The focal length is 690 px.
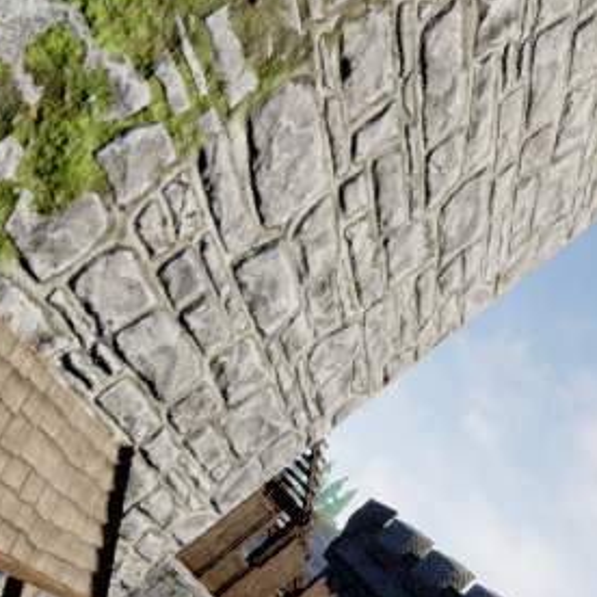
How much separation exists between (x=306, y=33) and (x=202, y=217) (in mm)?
1527

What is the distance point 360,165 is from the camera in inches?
262

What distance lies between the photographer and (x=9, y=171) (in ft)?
15.0

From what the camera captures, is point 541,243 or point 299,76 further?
point 541,243

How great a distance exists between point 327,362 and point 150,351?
263 cm

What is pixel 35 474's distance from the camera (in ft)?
18.4

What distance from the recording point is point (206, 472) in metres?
7.97

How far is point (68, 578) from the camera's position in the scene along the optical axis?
6.15m

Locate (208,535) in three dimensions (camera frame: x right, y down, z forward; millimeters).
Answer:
(-1789, 4744, 13161)

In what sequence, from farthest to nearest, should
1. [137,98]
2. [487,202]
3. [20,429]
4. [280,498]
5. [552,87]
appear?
[280,498]
[487,202]
[552,87]
[20,429]
[137,98]

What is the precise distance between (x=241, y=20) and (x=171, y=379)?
315 centimetres

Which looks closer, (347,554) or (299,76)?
(299,76)

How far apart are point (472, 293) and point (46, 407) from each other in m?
6.02

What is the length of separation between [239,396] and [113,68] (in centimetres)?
380

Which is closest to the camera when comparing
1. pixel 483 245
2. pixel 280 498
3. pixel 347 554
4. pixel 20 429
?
pixel 20 429

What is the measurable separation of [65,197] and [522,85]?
4.87m

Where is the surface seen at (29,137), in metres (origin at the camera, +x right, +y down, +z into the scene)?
(-1.64, -0.93, 4.55)

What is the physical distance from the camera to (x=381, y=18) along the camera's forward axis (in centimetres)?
585

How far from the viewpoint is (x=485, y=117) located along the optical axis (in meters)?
7.46

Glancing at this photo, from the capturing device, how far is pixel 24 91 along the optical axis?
440 cm

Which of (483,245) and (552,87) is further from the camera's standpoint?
(483,245)

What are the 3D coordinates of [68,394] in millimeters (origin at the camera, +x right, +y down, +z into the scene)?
(-1957, 855, 5883)

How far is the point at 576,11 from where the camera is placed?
7.40m
